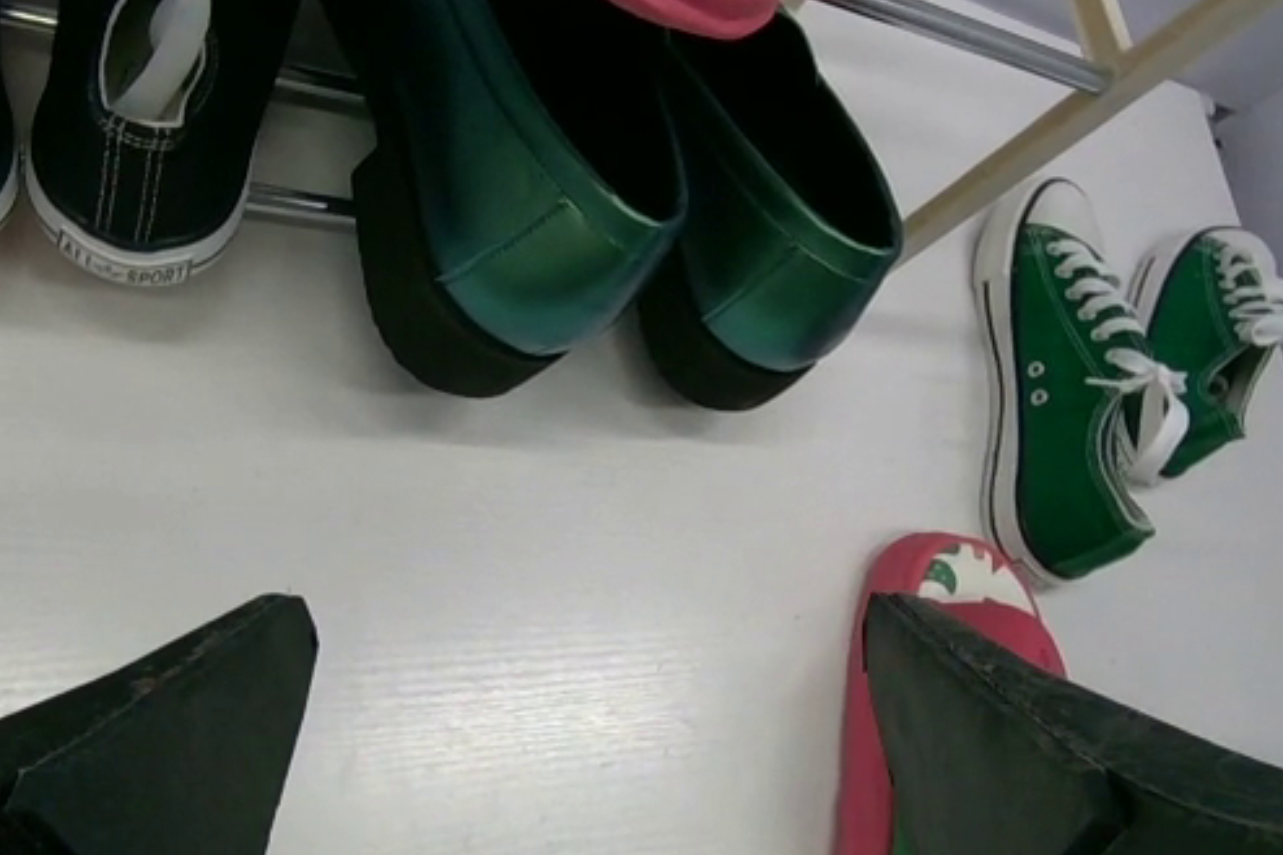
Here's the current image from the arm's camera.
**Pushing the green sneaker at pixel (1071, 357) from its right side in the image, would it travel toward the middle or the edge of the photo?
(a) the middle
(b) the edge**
(a) the middle

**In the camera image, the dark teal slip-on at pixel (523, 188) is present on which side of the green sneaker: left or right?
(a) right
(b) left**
(b) left

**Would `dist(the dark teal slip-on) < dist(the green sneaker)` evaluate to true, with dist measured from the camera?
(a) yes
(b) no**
(a) yes

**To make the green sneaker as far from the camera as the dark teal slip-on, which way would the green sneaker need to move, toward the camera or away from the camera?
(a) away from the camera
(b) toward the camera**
(b) toward the camera

